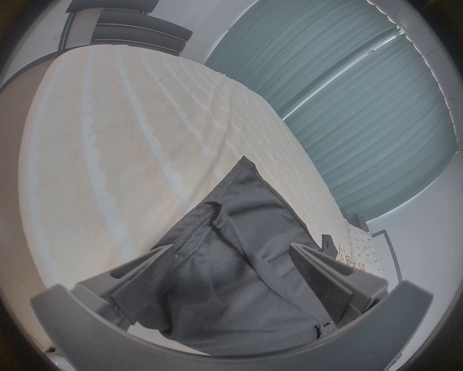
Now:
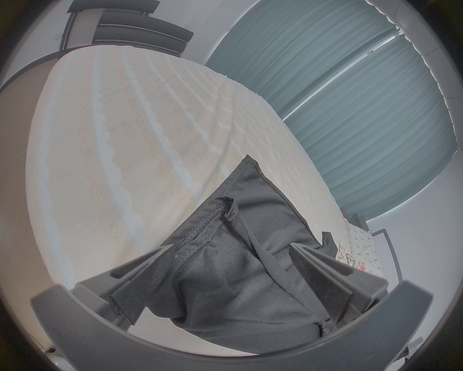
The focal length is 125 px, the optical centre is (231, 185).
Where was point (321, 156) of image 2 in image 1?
[321, 156]
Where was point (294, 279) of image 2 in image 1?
[292, 285]
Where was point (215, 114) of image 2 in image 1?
[210, 114]
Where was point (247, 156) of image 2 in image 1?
[244, 157]
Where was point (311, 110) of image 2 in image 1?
[312, 110]
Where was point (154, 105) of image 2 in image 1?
[145, 104]
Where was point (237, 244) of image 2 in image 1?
[230, 253]
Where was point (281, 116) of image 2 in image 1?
[281, 115]
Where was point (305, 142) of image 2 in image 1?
[305, 142]
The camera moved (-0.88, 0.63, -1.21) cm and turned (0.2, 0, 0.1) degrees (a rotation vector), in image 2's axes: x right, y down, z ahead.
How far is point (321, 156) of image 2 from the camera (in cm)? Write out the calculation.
In image 1: (321, 156)
Lens distortion: too large to triangulate
Depth by eye ≈ 129.0 cm
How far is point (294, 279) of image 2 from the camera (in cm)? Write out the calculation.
In image 1: (292, 285)
Lens distortion: too large to triangulate
Depth by eye ≈ 18.0 cm
